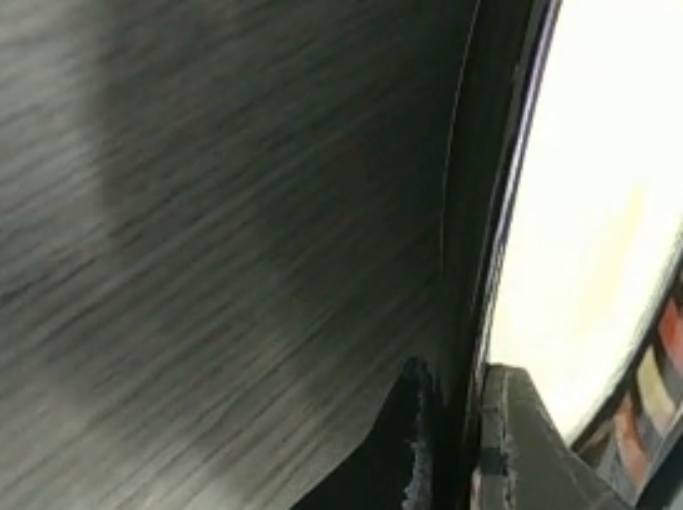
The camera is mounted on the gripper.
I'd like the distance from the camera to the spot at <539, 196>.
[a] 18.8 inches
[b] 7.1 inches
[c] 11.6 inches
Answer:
b
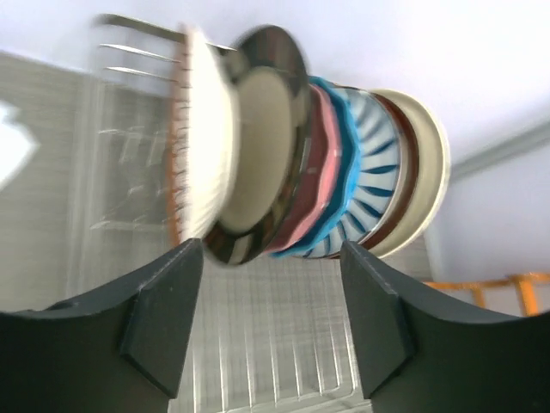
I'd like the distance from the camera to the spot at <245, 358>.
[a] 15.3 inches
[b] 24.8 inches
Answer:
a
